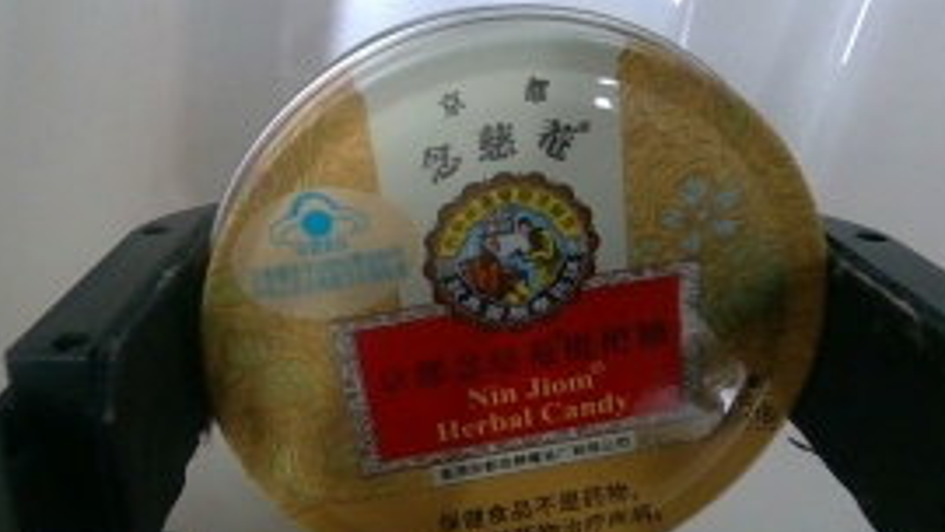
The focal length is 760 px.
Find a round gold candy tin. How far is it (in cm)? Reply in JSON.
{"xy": [512, 302], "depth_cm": 8.1}
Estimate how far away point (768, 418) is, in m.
0.089
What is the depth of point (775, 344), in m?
0.086
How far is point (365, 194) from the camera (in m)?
0.076
